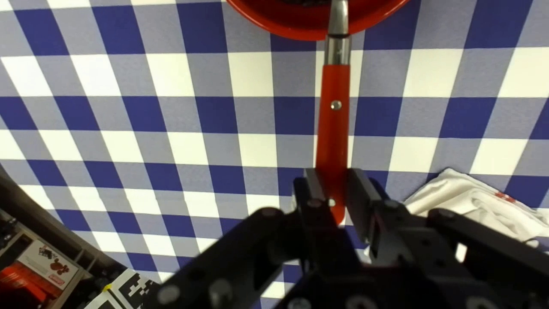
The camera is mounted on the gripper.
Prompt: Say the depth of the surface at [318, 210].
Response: 12.4 centimetres

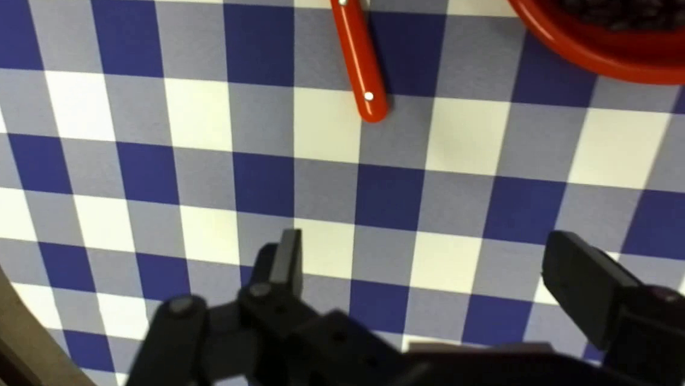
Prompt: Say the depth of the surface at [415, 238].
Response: 29.4 centimetres

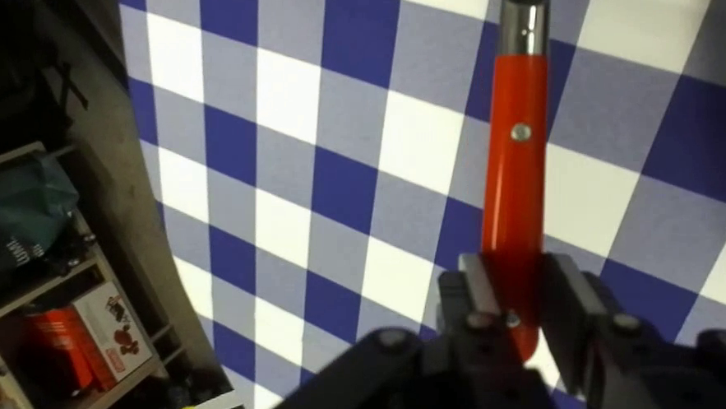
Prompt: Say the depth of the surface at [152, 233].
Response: 185.2 centimetres

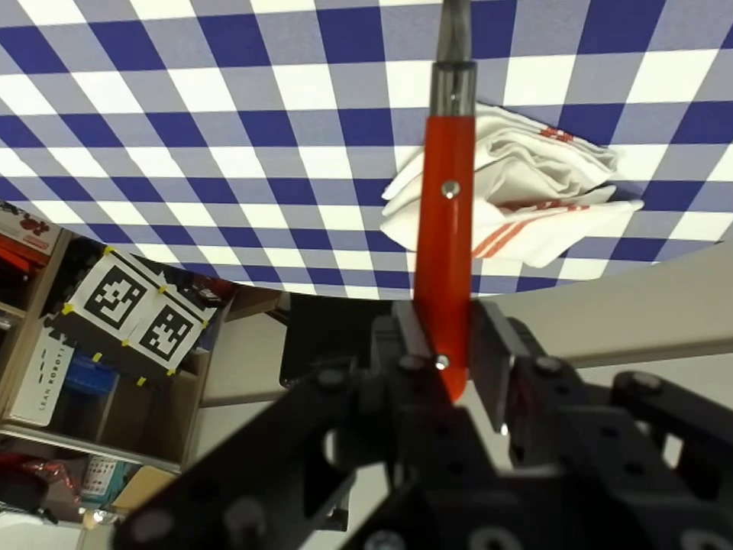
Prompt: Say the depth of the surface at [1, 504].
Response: 191.3 centimetres

